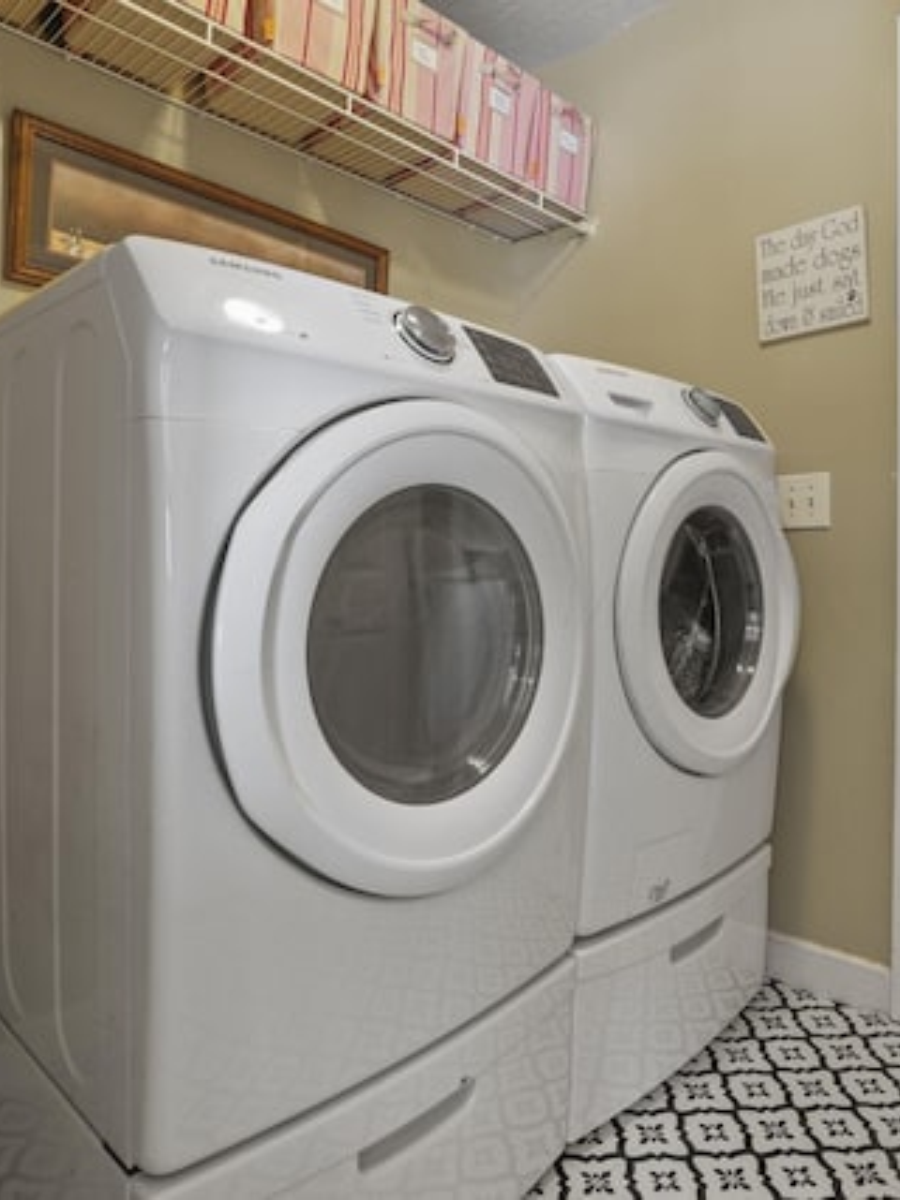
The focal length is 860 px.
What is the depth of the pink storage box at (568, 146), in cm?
211.5
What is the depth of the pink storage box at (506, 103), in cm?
191.0
